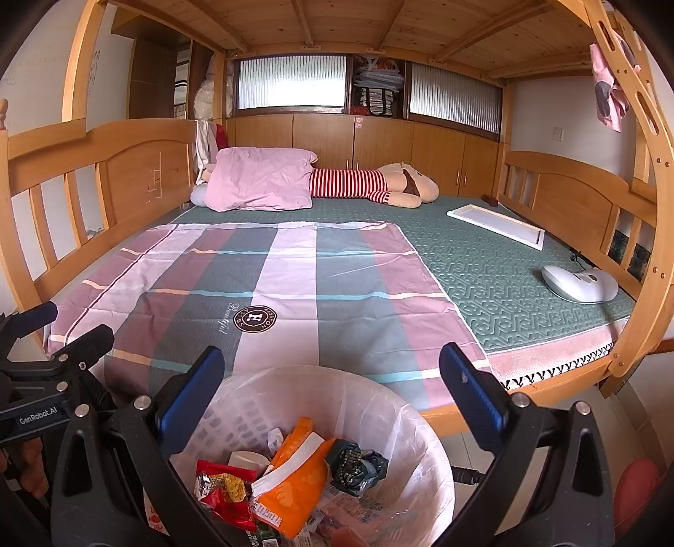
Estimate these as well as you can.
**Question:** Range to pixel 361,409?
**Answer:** approx. 25.1 cm

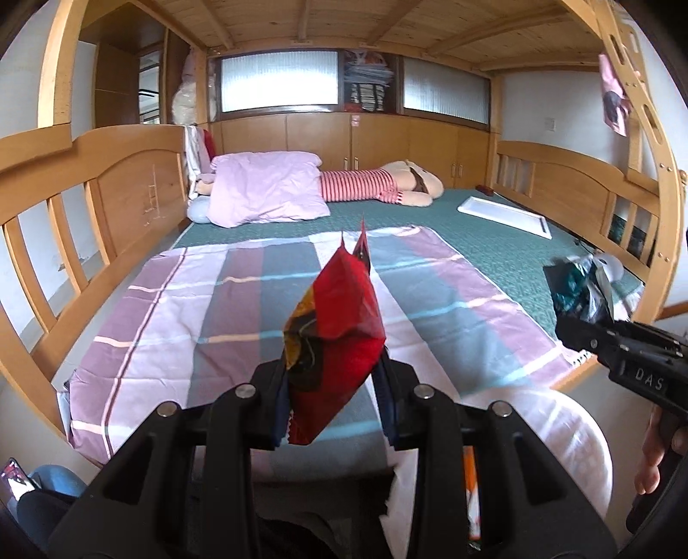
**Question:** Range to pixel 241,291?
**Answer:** approx. 58.6 cm

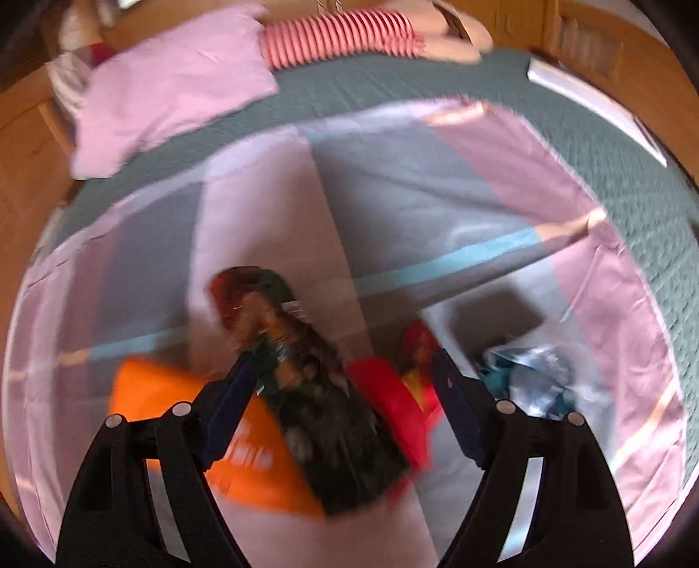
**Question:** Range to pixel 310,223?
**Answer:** approx. 21.0 cm

